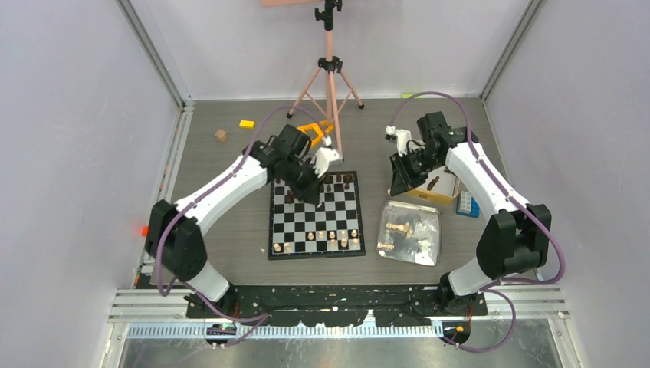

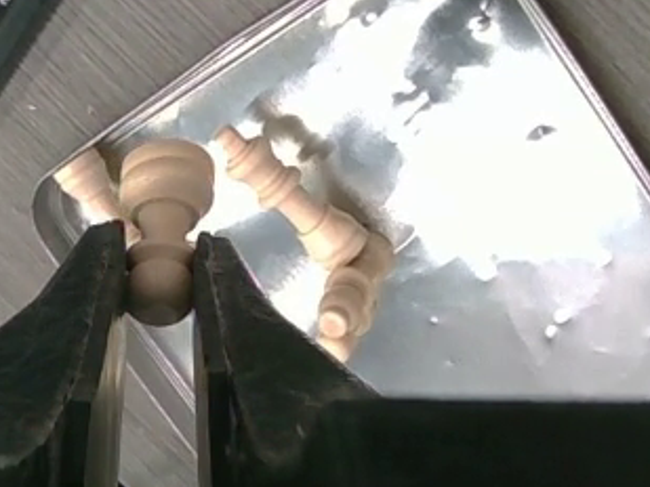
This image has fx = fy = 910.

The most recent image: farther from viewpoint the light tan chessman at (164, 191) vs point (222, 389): The light tan chessman at (164, 191).
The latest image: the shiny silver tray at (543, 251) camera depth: 28.1 cm.
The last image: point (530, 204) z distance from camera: 27.5 cm.
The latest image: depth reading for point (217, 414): 8.1 cm.
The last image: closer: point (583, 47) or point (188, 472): Point (583, 47).
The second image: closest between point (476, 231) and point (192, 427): Point (476, 231).
